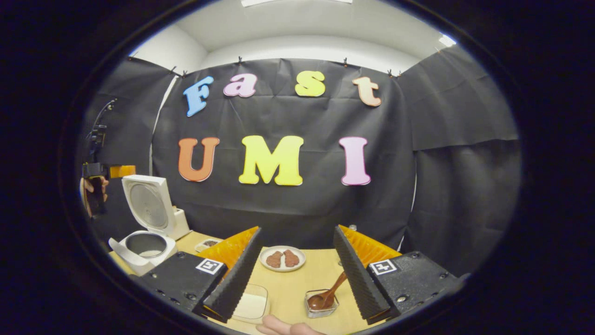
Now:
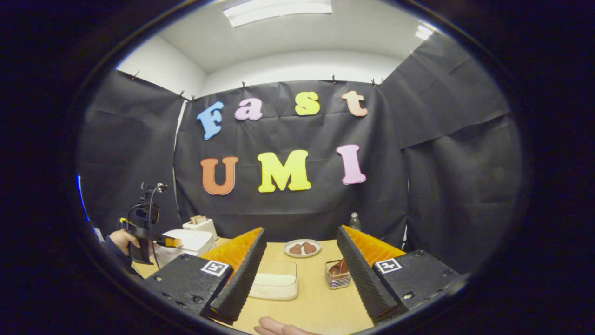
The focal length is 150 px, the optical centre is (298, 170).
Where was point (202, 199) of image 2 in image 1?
[176, 185]
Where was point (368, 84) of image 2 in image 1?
[384, 74]
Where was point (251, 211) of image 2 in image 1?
[228, 205]
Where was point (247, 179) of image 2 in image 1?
[228, 166]
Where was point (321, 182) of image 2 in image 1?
[316, 179]
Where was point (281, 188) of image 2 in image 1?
[266, 180]
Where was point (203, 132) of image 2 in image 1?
[187, 108]
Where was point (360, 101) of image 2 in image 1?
[373, 89]
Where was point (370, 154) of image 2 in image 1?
[378, 152]
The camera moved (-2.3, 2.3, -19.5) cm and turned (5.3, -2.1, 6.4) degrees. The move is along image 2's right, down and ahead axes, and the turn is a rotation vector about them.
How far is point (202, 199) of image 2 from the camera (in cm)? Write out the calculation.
In image 1: (176, 185)
Lens distortion: too large to triangulate
Depth ≈ 93.1 cm
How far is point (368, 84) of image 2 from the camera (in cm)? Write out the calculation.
In image 1: (384, 74)
Lens distortion: too large to triangulate
Depth ≈ 109.3 cm
